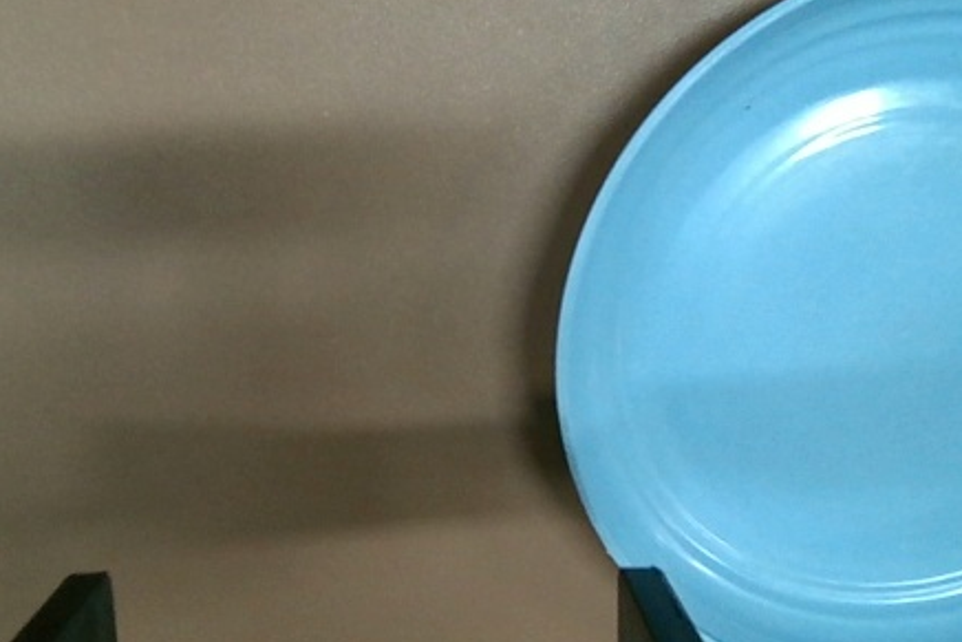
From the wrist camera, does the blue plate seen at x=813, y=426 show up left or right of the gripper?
right
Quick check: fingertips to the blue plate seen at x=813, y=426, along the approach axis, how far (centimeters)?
7.2
